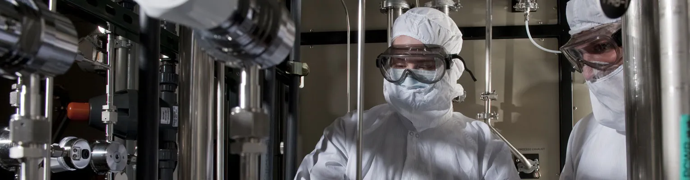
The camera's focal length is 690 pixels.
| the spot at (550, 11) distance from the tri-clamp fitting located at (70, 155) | 4.9 ft. |
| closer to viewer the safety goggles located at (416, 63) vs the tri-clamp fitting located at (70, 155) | The tri-clamp fitting. |
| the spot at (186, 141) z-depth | 2.7 ft. |
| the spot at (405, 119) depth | 5.5 ft. |
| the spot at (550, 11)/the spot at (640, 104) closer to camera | The spot at (640, 104). |
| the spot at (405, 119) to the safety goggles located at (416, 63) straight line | 0.5 ft. |
